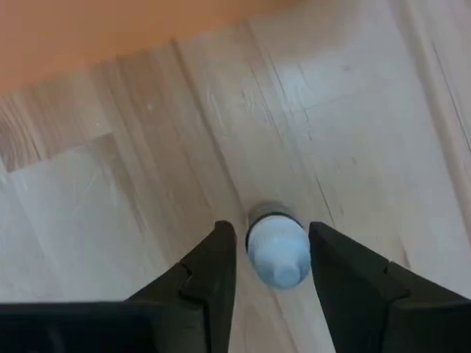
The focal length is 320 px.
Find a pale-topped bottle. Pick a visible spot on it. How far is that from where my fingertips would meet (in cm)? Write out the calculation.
Where the fingertips would meet: at (273, 232), depth ≈ 10.9 cm
Pale-topped bottle: at (276, 249), depth ≈ 8.8 cm
Forward = object depth − fingertip depth = 8.8 − 10.9 = -2.1 cm
Right of the fingertips ≈ -0.1 cm
Down from the fingertips ≈ 0.1 cm
Straight-line distance = √(forward² + right² + down²) = √((-2.1)² + (-0.1)² + 0.1²) = 2.1 cm
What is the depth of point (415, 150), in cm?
11.7
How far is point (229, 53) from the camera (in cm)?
11.5
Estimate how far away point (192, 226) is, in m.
0.120
